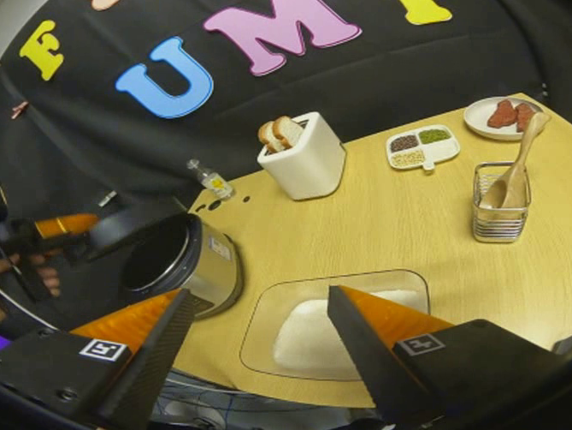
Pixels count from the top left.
Tell me the distance between the camera and the glossy white toaster located at 309,161.
The camera is 50.1cm from the glossy white toaster located at 309,161.
Checking: how far is the rice cooker located at 196,269 from my camera right now?
Around 37.2cm.
The divided dish located at 424,147 and the glossy white toaster located at 309,161: distance?
About 25.3cm, straight-line.
Say the depth of pixel 130,194.
Somewhere near 96.5cm.
